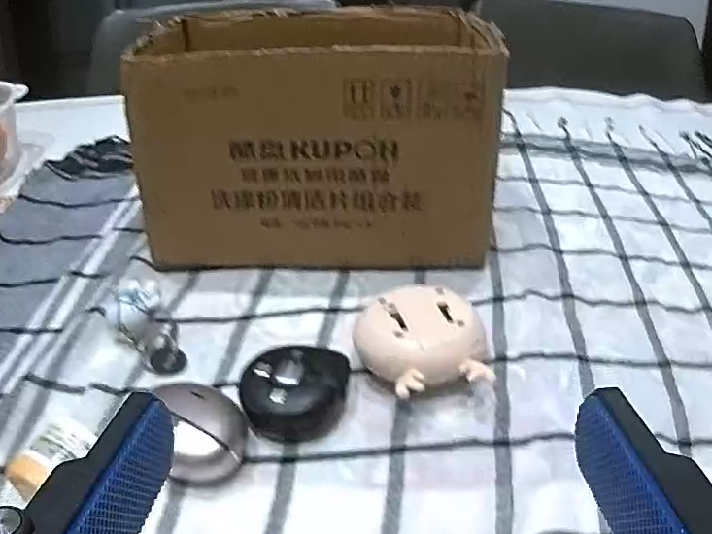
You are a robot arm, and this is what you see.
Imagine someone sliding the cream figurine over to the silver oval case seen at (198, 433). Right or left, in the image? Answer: Left
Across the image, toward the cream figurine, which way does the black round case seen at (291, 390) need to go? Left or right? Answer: Right
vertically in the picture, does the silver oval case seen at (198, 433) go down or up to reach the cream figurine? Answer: Up
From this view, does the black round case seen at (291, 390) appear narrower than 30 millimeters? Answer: Nope
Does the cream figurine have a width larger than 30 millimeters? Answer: Yep
